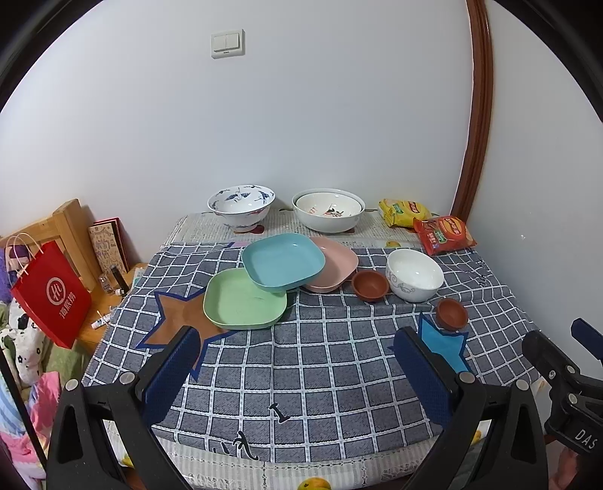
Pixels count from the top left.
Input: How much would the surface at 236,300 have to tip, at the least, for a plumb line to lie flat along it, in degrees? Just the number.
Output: 88
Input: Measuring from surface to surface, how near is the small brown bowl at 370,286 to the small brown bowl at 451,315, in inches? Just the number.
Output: 4.0
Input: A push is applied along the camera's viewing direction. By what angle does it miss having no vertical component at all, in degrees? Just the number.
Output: 35
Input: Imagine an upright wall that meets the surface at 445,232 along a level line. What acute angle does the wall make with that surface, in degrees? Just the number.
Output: 69
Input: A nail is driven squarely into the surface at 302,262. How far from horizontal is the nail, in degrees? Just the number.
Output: 69
